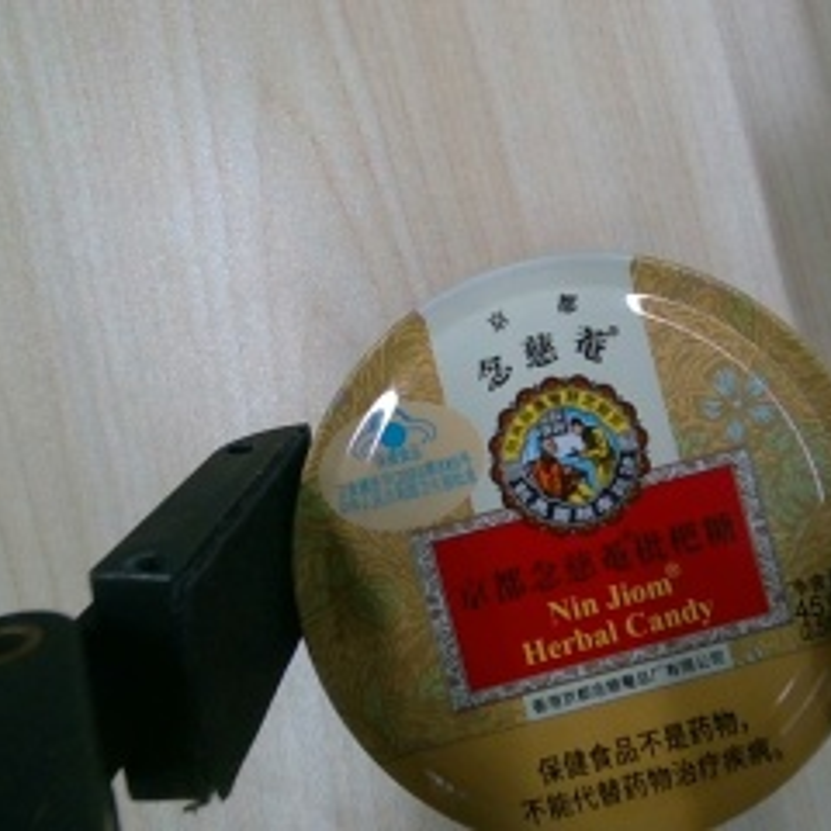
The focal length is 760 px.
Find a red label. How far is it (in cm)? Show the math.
Location: (559, 600)
Edges: (452, 617), (754, 539)
Span in the image = sqrt((754 - 452)^2 + (617 - 539)^2) = 312 px
Actual span ≈ 3.1 cm
Depth = focal length * actual span / span in the image = 760 * 3.1 / 312 = 7.6 cm
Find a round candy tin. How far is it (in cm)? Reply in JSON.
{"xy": [590, 562], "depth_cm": 7.6}
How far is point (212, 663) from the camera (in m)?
0.07
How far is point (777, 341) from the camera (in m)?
0.08
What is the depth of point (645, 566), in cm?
7.6
